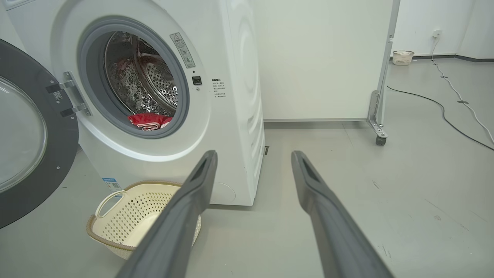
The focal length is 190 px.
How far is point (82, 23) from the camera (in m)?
0.456
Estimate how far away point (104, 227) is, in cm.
56.5
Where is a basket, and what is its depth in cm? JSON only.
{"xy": [117, 229], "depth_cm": 61.0}
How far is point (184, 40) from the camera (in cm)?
43.5
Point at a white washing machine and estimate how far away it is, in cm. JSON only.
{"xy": [119, 75], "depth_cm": 63.7}
